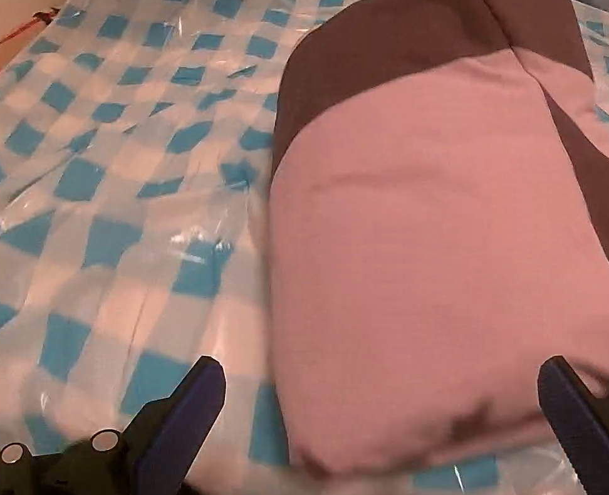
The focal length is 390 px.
Operator: Work out which of the spot at pixel (100, 221) and the spot at pixel (217, 371) is closer to the camera.
Robot: the spot at pixel (217, 371)
Operator: How much farther off is the spot at pixel (92, 378) than the spot at pixel (334, 227)?
Robot: 8.3 centimeters
Operator: Let me check the distance from the spot at pixel (516, 44) to the spot at pixel (92, 378).
Robot: 40.2 centimeters
Operator: What's the distance to the spot at pixel (292, 217) from the camera position?
Robot: 21.8 centimeters
Operator: Can you tell me whether the spot at pixel (227, 317) or the spot at pixel (516, 44) is closer to the camera?
Robot: the spot at pixel (516, 44)
Operator: In the actual world, the spot at pixel (217, 371) is how far from the spot at pixel (292, 217)?
Robot: 12.2 centimeters
